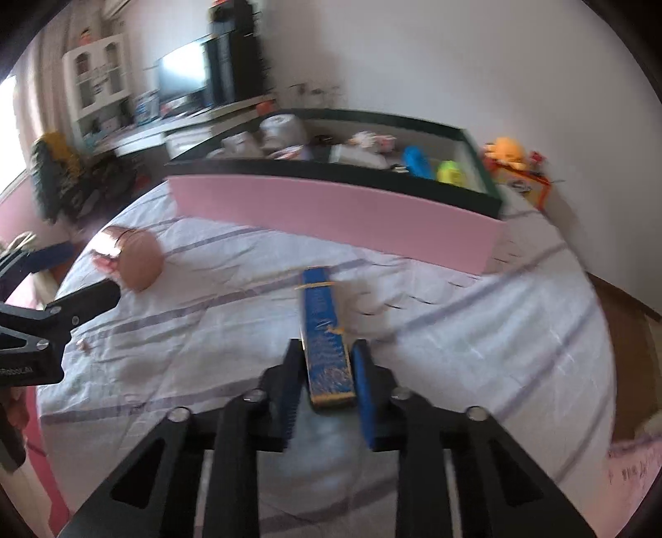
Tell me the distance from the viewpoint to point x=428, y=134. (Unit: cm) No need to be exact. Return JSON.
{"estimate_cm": 28}

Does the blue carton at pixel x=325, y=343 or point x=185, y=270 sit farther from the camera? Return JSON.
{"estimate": "point x=185, y=270"}

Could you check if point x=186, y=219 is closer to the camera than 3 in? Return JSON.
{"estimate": false}

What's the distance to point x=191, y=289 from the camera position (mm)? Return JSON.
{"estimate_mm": 148}

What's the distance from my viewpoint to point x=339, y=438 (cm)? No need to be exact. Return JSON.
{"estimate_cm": 9}

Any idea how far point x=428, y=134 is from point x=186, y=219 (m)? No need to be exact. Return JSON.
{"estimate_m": 0.31}

